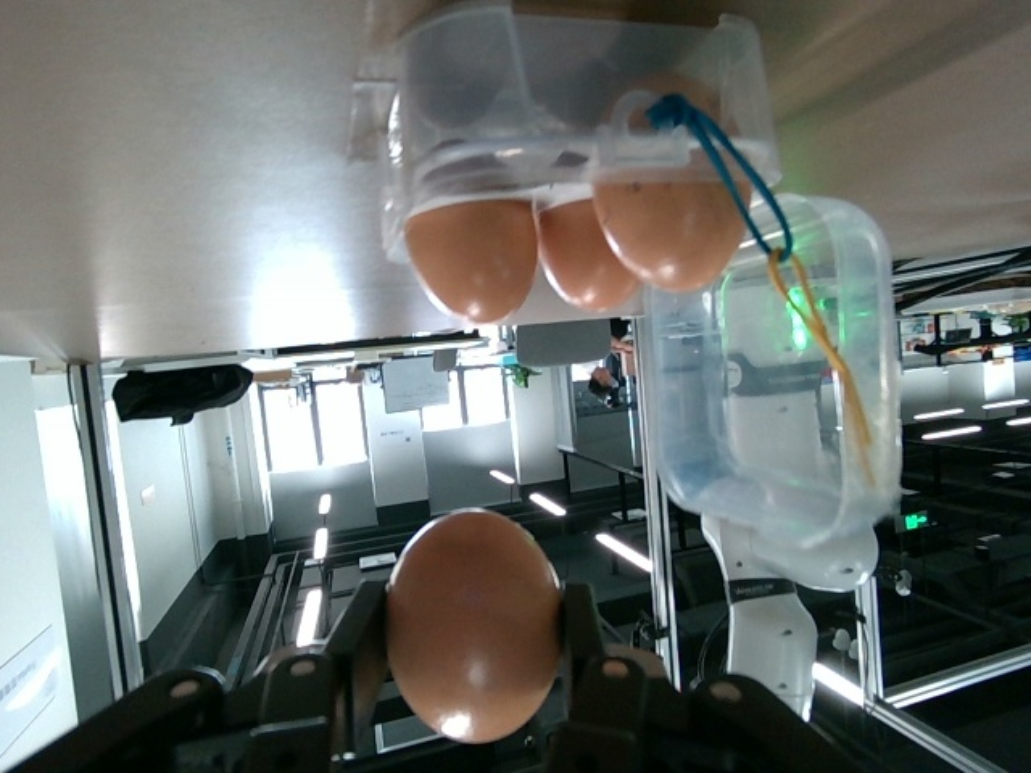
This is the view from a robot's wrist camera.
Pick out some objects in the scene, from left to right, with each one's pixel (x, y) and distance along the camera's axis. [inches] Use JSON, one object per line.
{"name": "clear plastic egg carton", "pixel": [492, 102], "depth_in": 5.5}
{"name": "blue rubber band", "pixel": [674, 110], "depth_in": 5.4}
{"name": "clear plastic egg carton", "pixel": [749, 424], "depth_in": 7.7}
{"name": "yellow rubber band", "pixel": [856, 419], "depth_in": 6.3}

